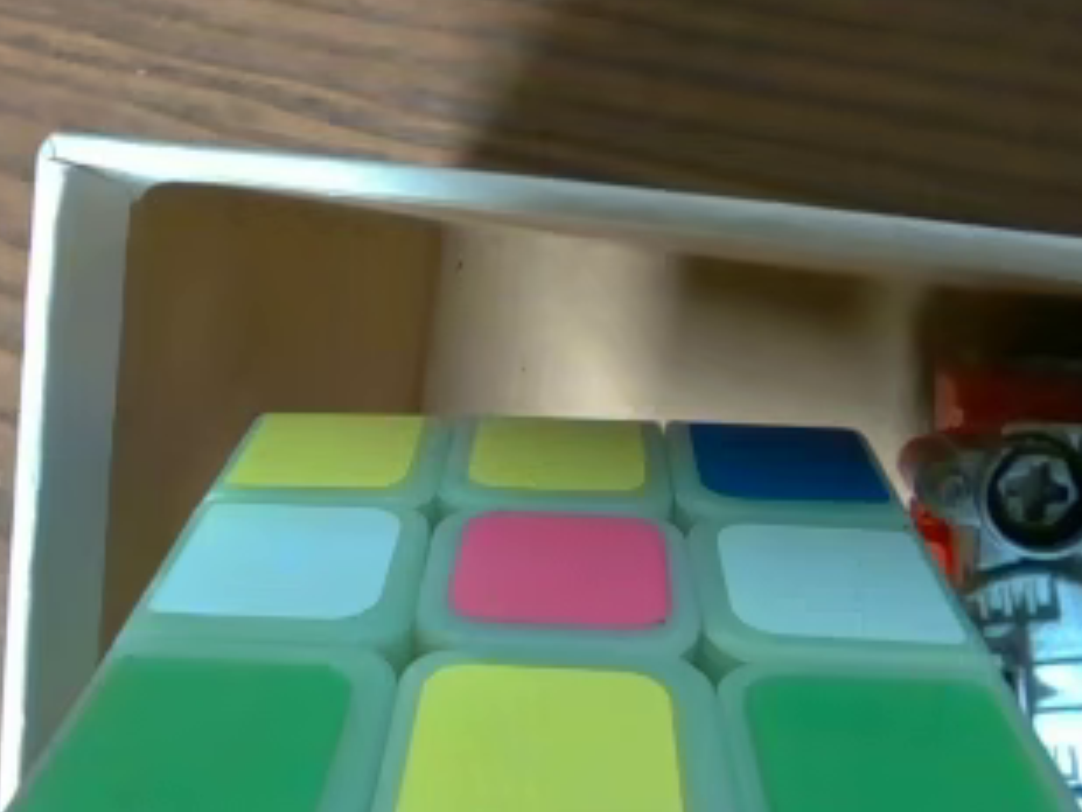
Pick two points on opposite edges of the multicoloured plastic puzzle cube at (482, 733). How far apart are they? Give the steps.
Physical size ≈ 5.6 cm
Endpoints: (61, 733), (1031, 733)
Size in the image = 1031 − 61 = 970 px
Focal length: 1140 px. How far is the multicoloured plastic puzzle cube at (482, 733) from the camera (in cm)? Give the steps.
Depth = focal length × physical size ÷ size in the image = 1140 × 5.6 ÷ 970 = 6.6 cm
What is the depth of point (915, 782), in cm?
6.2
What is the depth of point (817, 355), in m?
0.18
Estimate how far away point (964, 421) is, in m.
0.14
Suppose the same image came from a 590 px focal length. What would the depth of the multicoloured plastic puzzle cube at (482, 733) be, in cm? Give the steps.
Depth = focal length × physical size ÷ size in the image = 590 × 5.6 ÷ 970 = 3.4 cm
